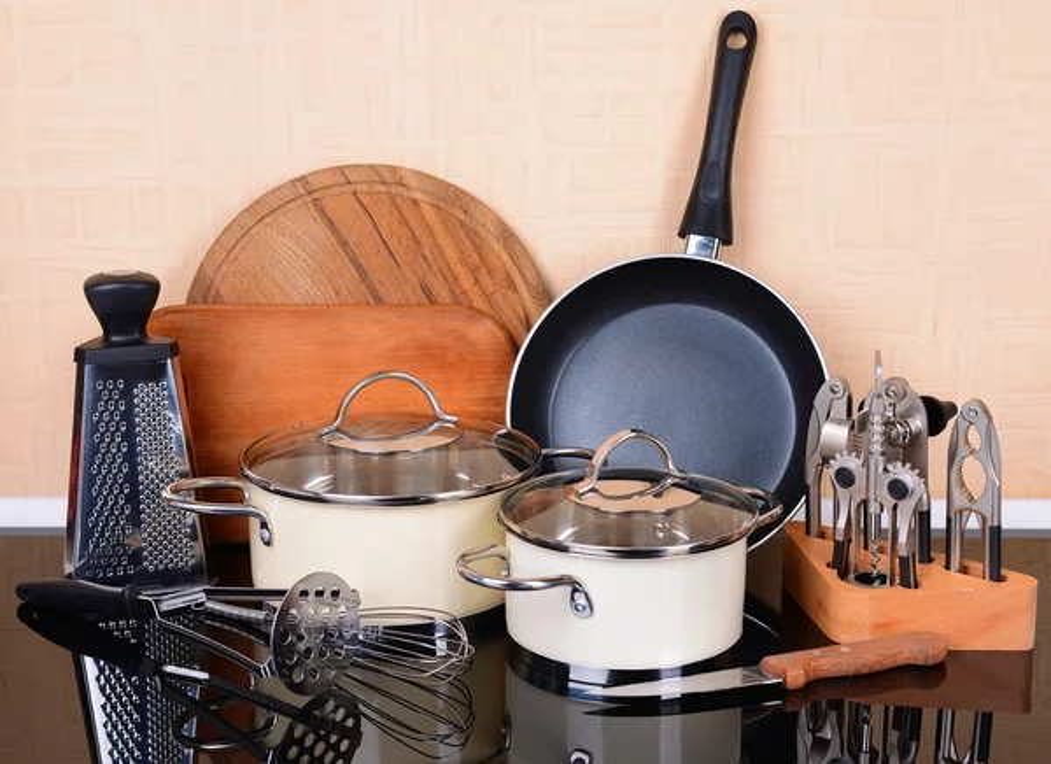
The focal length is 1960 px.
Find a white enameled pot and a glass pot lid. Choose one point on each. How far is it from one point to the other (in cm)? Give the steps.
White enameled pot: at (375, 502), depth ≈ 128.5 cm
Glass pot lid: at (391, 456), depth ≈ 133.4 cm
Offset across the image ≈ 2.9 cm
Depth offset = 133.4 − 128.5 = 4.9 cm
Total distance = √(offset across the image² + depth offset²) = √(2.9² + 4.9²) = 5.7 cm
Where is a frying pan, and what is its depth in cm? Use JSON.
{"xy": [680, 337], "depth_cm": 151.6}
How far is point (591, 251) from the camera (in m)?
1.55
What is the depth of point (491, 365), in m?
1.51
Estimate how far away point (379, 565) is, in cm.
130.0
